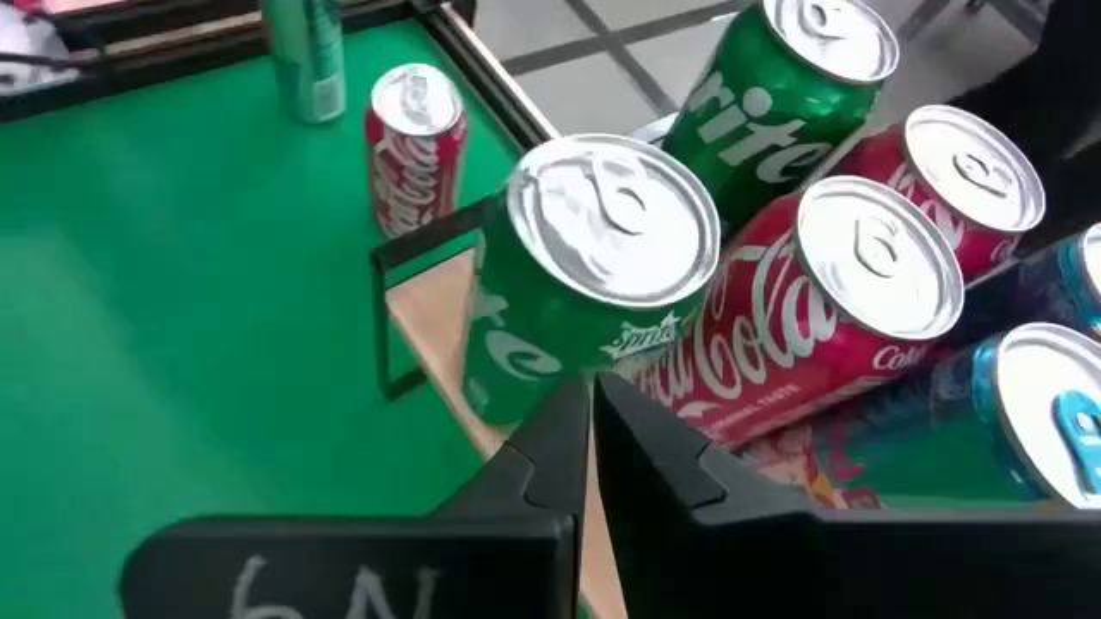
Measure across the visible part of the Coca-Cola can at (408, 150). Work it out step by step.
Real size ≈ 5.7 cm
Edge pixels: (369, 150), (463, 150)
Size in the image = 463 - 369 = 94 px
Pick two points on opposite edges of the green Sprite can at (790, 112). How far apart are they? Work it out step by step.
Real size ≈ 6.0 cm
Edge pixels: (721, 41), (828, 152)
Size in the image = √((828 - 721)² + (152 - 41)²) = 154 px
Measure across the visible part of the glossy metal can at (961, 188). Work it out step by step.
Real size ≈ 5.5 cm
Edge pixels: (889, 127), (1019, 237)
Size in the image = √((1019 - 889)² + (237 - 127)²) = 170 px
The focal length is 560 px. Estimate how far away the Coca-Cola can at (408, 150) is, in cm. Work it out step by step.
Distance from the camera = focal length × real size / size in the image = 560 × 5.7 / 94 = 34.0 cm
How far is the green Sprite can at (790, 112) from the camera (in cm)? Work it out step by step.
Distance from the camera = focal length × real size / size in the image = 560 × 6.0 / 154 = 21.8 cm
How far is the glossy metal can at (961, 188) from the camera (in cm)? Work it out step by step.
Distance from the camera = focal length × real size / size in the image = 560 × 5.5 / 170 = 18.1 cm
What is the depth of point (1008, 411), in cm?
13.3
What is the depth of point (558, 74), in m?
1.740
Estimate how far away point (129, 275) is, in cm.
37.1
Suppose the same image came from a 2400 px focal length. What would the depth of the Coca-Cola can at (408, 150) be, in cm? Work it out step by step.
Distance from the camera = focal length × real size / size in the image = 2400 × 5.7 / 94 = 145.5 cm
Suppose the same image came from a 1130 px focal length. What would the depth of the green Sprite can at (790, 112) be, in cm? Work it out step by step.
Distance from the camera = focal length × real size / size in the image = 1130 × 6.0 / 154 = 44.0 cm
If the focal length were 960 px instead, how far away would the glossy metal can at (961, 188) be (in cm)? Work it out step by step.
Distance from the camera = focal length × real size / size in the image = 960 × 5.5 / 170 = 31.1 cm
